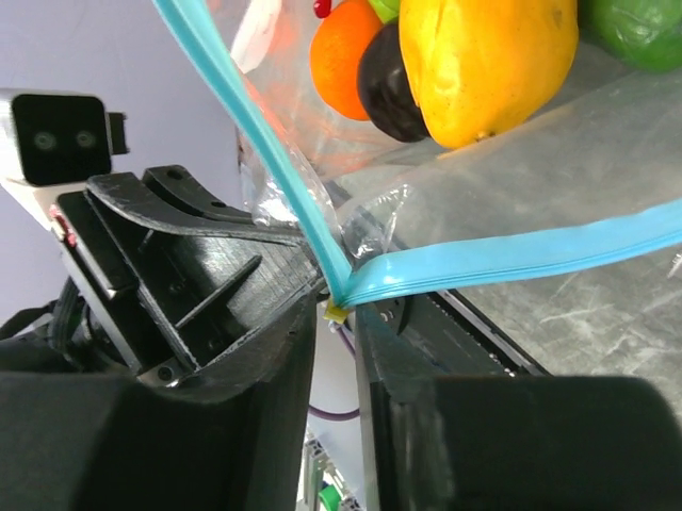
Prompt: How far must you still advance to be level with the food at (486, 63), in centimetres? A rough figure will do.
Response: 8 cm

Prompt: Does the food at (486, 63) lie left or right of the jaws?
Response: Right

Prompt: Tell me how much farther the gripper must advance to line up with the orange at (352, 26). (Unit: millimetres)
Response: 166 mm

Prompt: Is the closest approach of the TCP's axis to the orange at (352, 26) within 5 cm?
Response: Yes

